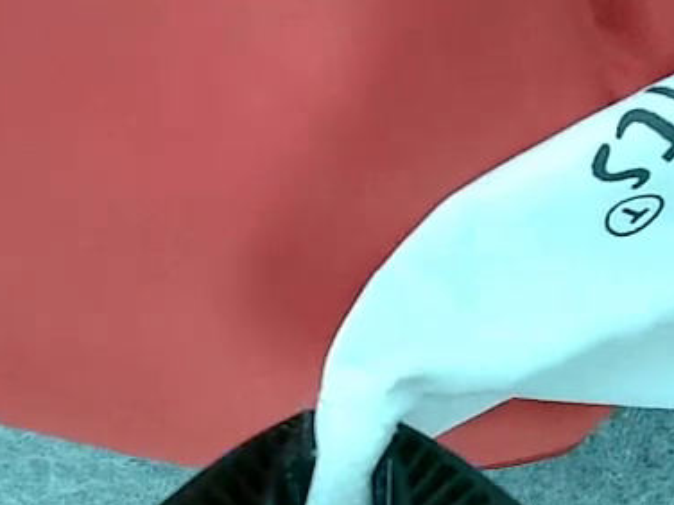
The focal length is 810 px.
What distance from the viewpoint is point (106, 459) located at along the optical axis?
9.25 inches

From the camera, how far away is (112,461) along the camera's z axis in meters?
0.235

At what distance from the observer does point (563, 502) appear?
0.721 feet

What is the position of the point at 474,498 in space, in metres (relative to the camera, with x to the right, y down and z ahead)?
(0.018, 0.033, 0.107)

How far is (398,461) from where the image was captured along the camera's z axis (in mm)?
121

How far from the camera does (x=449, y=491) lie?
4.31 inches

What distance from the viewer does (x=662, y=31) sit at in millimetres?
183

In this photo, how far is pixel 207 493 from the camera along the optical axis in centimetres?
10.9

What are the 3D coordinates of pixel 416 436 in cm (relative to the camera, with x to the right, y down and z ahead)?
(1.3, 2.9, 12.7)

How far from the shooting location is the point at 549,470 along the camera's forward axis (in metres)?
0.218

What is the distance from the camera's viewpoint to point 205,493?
10.9cm

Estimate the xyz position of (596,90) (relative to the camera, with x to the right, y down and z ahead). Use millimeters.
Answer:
(57, -36, 181)
